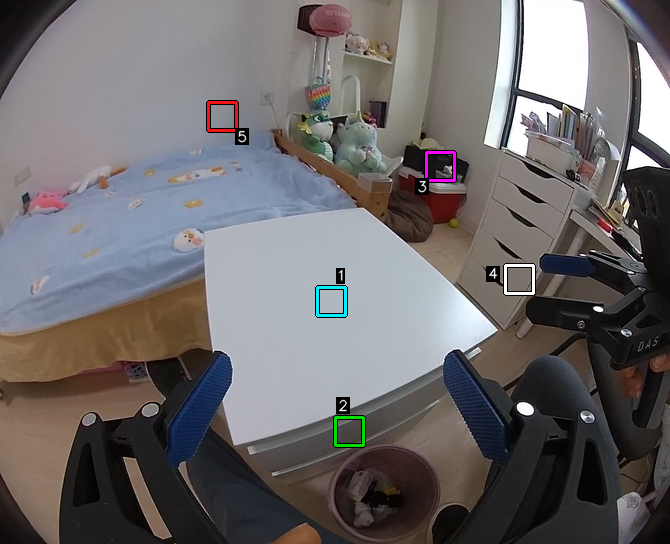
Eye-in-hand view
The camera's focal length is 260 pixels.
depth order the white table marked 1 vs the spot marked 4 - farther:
the spot marked 4
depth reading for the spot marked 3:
144.7 cm
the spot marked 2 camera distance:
28.6 cm
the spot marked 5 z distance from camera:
114.4 cm
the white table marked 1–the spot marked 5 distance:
144.3 cm
